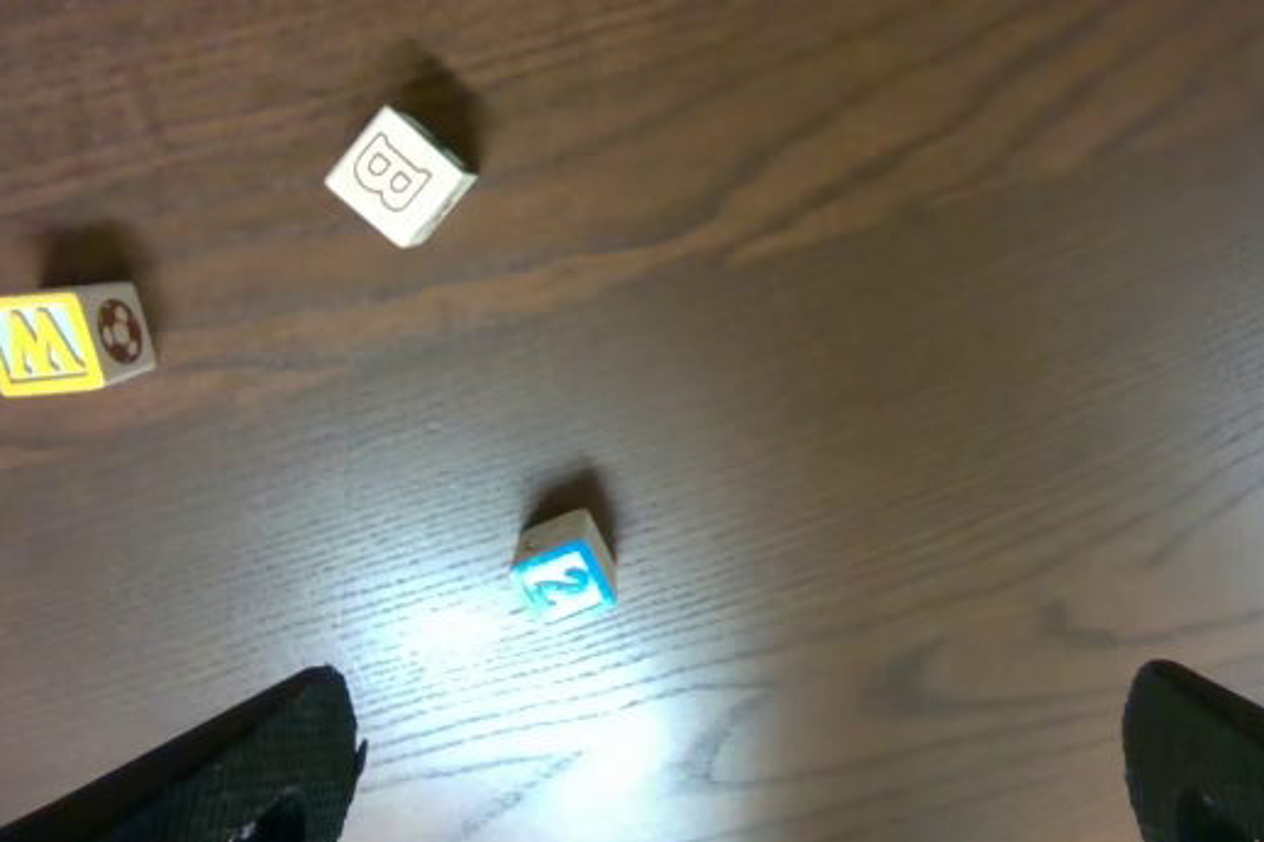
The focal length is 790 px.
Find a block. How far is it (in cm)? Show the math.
Location: (401, 179)
Edges: (365, 219), (433, 139)
Apparent size = √((433 − 365)² + (219 − 139)²) = 105 px
Actual size ≈ 3.2 cm
Depth = focal length × actual size / apparent size = 790 × 3.2 / 105 = 24.1 cm
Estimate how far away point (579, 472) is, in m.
0.303
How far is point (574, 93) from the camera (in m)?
0.266
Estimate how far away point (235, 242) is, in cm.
26.5
